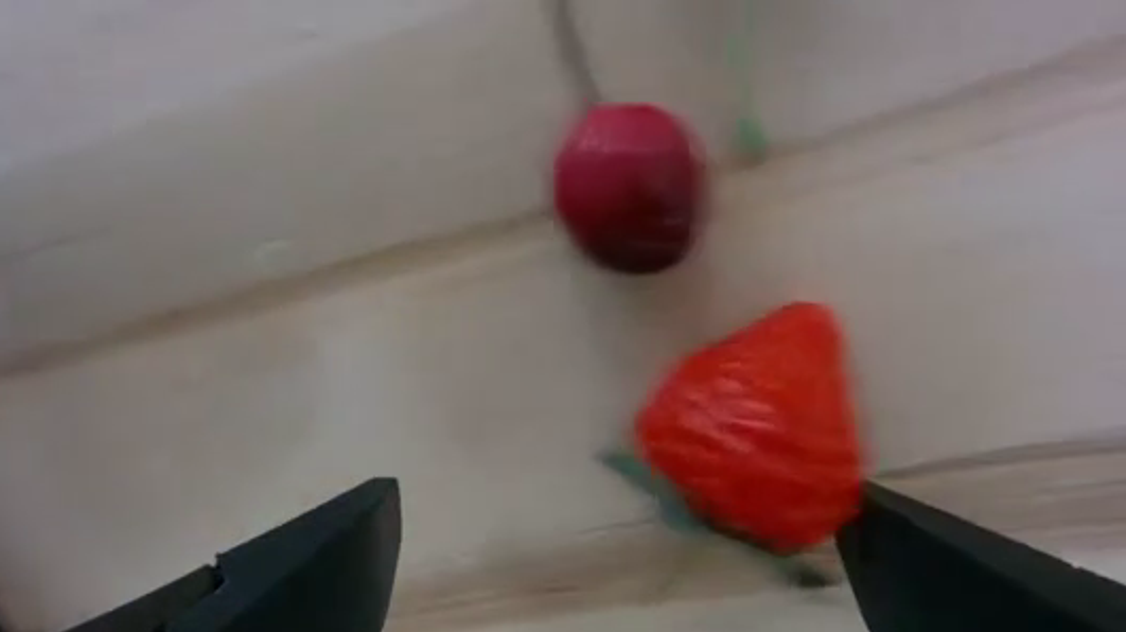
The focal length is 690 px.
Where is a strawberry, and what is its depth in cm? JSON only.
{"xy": [745, 425], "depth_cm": 8.8}
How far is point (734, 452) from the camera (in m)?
0.087
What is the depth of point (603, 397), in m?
0.116
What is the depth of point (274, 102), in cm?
10.6
